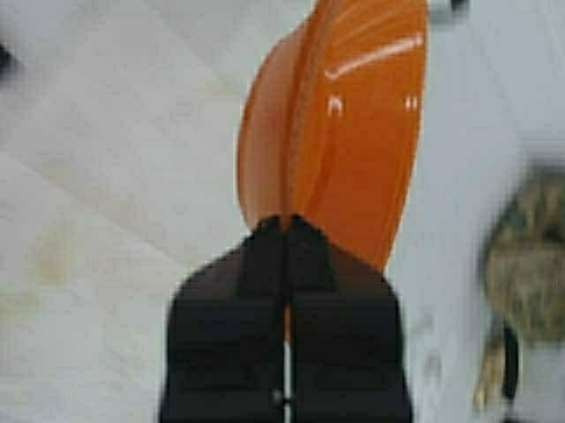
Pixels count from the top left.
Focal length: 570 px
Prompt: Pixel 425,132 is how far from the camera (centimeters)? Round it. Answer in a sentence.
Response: Seen from the camera, pixel 425,132 lies at a depth of 66 centimeters.

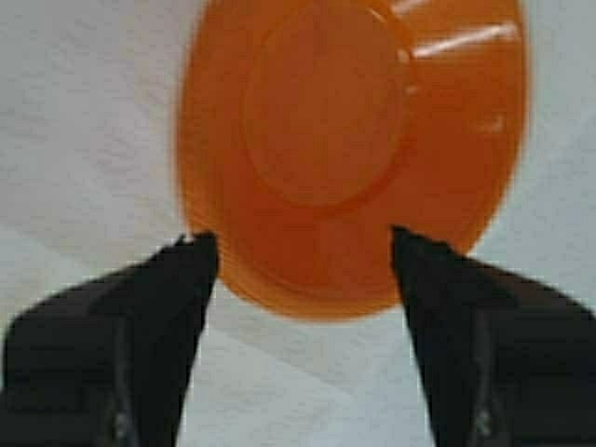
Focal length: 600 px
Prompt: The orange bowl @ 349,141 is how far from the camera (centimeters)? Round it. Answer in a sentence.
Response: Seen from the camera, the orange bowl @ 349,141 lies at a depth of 28 centimeters.

